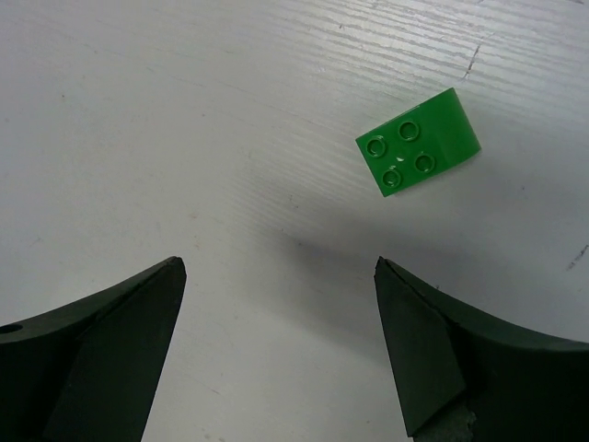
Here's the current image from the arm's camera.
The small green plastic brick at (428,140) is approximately 3.1 cm in width.
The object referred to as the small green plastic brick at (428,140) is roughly 4.9 cm long.
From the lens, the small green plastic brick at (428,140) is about 16.0 cm away.
